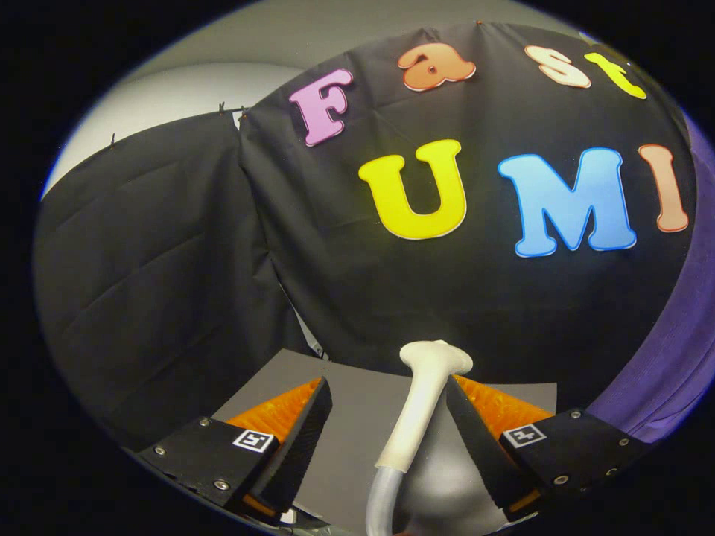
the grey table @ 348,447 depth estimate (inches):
10
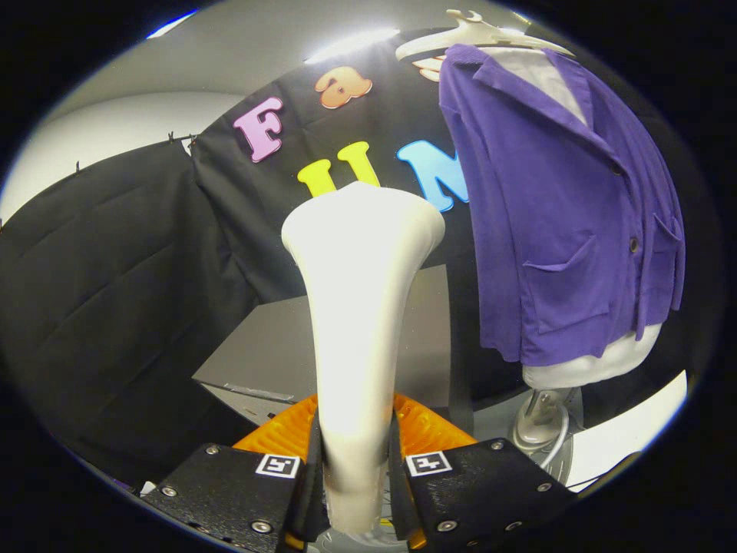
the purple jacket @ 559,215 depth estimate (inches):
10
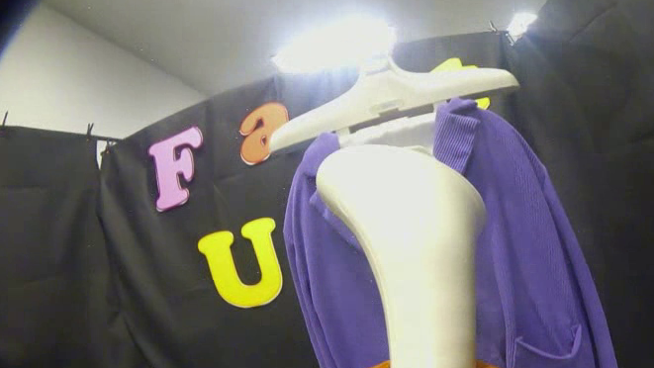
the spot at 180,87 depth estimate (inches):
108
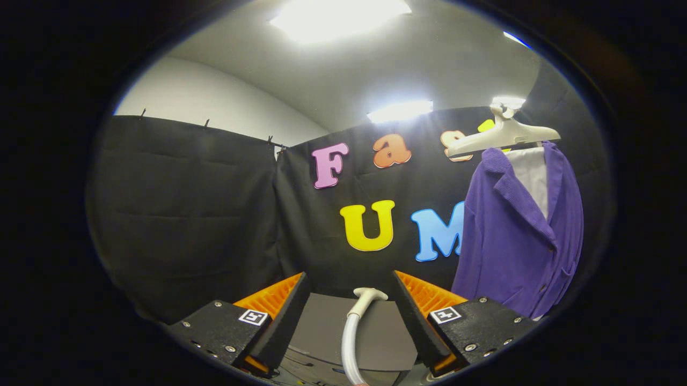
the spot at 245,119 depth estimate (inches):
52
